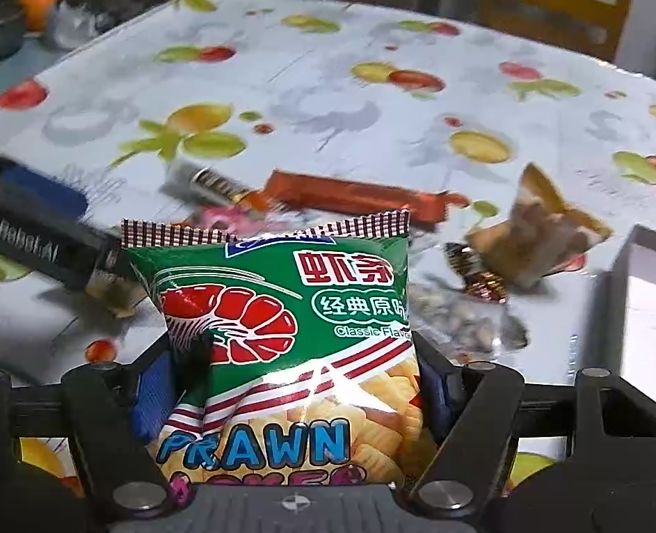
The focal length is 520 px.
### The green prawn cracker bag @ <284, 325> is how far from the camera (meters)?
0.113 metres.

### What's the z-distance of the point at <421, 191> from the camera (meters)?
0.368 metres.

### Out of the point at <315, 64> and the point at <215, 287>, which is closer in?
The point at <215, 287>.

